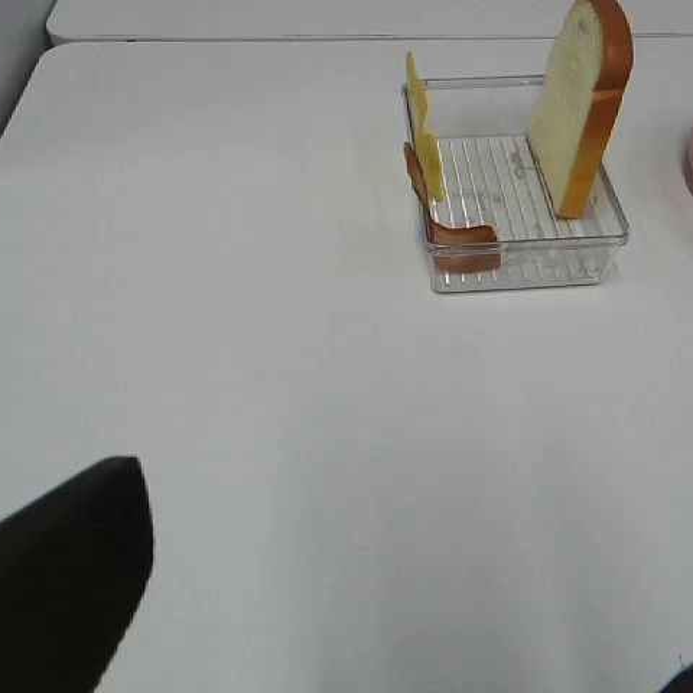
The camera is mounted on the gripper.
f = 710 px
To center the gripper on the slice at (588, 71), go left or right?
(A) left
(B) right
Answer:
(B) right
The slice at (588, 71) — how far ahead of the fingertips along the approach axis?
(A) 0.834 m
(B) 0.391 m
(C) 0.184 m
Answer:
(B) 0.391 m
